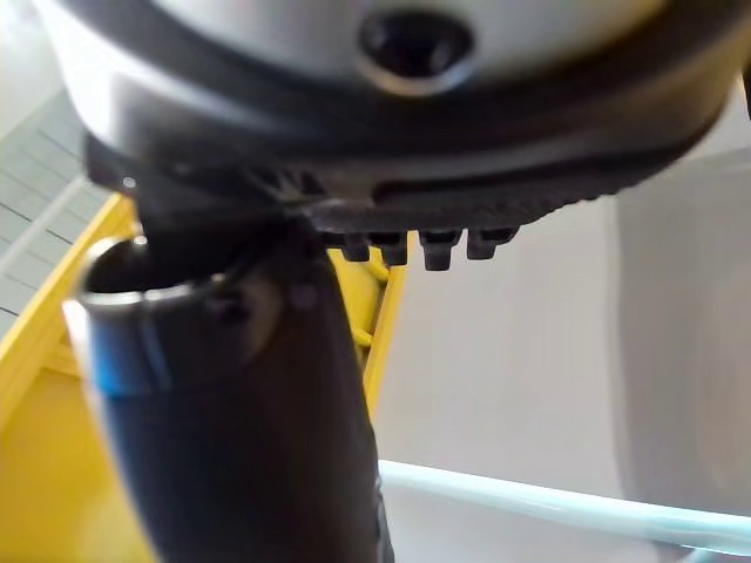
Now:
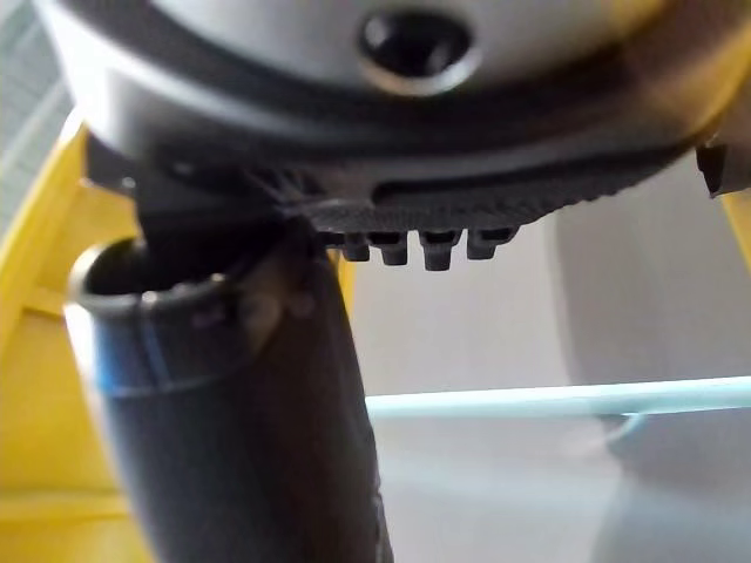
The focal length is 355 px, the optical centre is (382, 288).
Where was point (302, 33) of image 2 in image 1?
moved
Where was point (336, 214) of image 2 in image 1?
on the gripper
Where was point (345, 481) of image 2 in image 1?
on the gripper
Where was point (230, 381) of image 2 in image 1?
on the gripper
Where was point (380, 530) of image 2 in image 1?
on the gripper
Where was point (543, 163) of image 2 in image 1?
on the gripper
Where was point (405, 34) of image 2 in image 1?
on the gripper
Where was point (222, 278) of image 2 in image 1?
on the gripper
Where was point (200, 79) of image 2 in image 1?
on the gripper
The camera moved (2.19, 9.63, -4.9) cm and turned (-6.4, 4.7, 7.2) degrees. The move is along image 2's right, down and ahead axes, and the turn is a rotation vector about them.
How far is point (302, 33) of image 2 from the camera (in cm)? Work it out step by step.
Match in image 1: it moved, so can't triangulate
Depth by eye: about 4.0 cm
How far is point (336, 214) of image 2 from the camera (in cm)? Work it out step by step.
Match in image 1: it moves with the camera, so can't triangulate
Depth by eye: about 5.5 cm
